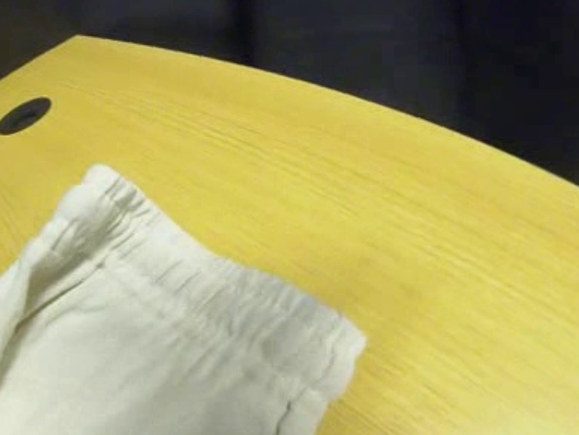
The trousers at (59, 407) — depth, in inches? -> 6.6 in, roughly.
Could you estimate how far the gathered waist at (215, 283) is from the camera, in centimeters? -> Maybe 20.2 cm.
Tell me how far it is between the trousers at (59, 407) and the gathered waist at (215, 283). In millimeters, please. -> It comes to 90 mm.
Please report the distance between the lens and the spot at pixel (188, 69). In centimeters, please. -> Maybe 37.2 cm.
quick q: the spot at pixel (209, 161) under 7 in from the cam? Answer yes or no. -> No.
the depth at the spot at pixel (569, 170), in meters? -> Close to 0.541 m.
